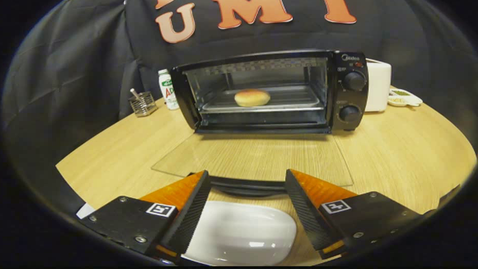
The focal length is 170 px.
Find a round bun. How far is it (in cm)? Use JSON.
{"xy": [252, 97], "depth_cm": 32.7}
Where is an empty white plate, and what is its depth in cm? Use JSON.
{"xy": [241, 232], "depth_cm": 15.1}
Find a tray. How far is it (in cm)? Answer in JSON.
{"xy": [293, 101], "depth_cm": 32.3}
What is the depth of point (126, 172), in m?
0.279
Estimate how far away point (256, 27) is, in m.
0.725
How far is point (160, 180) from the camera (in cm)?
25.9
